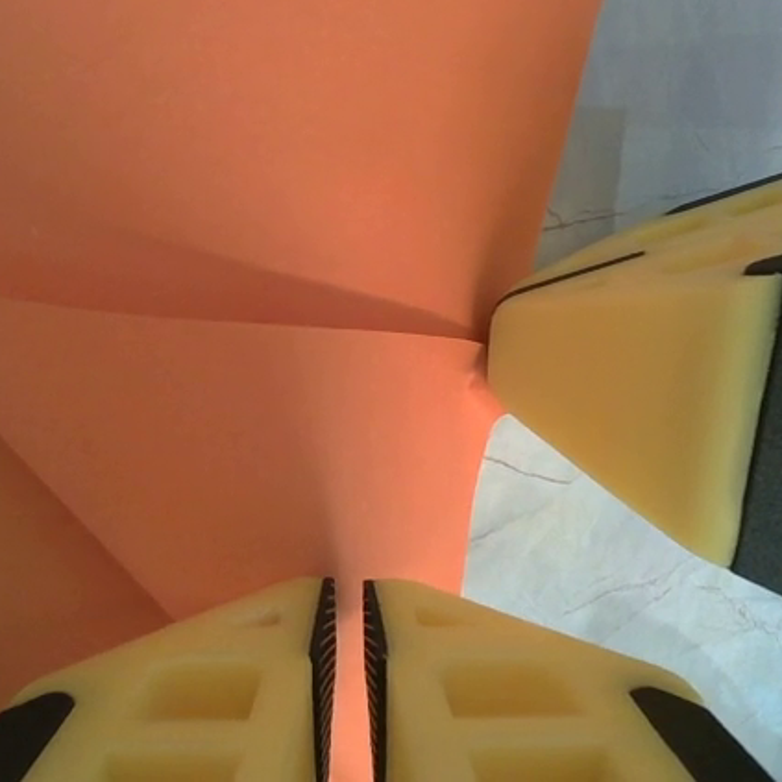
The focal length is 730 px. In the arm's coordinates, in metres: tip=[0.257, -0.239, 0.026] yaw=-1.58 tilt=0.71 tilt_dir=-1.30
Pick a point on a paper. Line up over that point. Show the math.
Paper: pixel (187, 135)
Going straight down, the gripper lands at: (303, 581)
Offset right in the picture ≈ -0.014 m
Offset up in the picture ≈ 0.060 m
Picture right, in the arm's axes = (cos(yaw), sin(yaw)) = (cos(-1.58), sin(-1.58)) = (-0.009, -1.000)
Picture up, in the arm's axes = (-sin(yaw), cos(yaw)) = (1.000, -0.009)
Move = offset right * picture right + offset up * picture up = -0.014 * (-0.009, -1.000) + 0.060 * (1.000, -0.009) = (0.060, 0.013) m
Target = tip + move = (0.257, -0.239) + (0.060, 0.013) = (0.317, -0.226) m
Distance to move = sqrt(0.060^2 + 0.013^2) = 0.061 m
Already lined up (within 0.02 m)? 0.061 >= 0.02, so no
